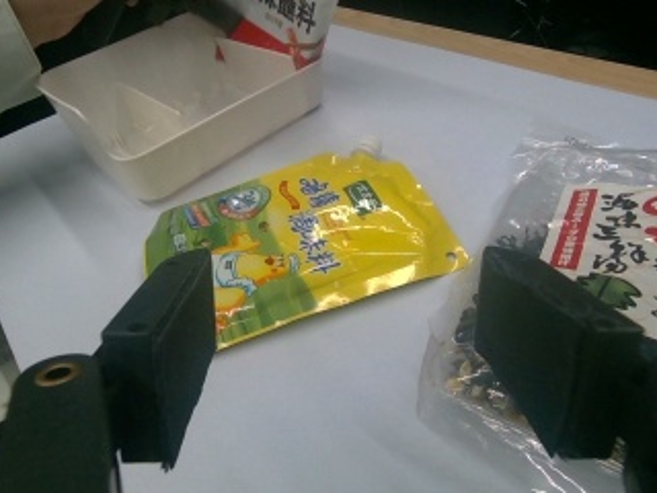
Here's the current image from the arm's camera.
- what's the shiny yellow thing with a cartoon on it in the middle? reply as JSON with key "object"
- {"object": "spout pouch"}
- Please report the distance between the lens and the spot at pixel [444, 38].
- The depth is 58.1cm.
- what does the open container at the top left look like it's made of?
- It looks like off-white plastic.
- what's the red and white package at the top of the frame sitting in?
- the off-white bin
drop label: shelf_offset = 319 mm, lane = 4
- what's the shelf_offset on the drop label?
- The shelf_offset is 319 mm.
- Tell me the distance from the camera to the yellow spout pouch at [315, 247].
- Somewhere near 29.2cm.
